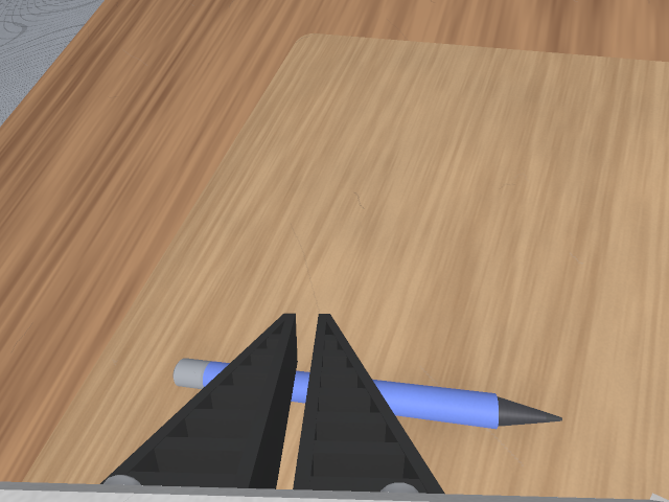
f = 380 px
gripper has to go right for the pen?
Yes.

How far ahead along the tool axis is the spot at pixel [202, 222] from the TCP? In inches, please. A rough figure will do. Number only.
3

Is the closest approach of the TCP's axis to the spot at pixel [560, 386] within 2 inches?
No.

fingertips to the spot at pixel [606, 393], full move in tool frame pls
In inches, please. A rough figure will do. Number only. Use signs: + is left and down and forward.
[-4, 1, 0]

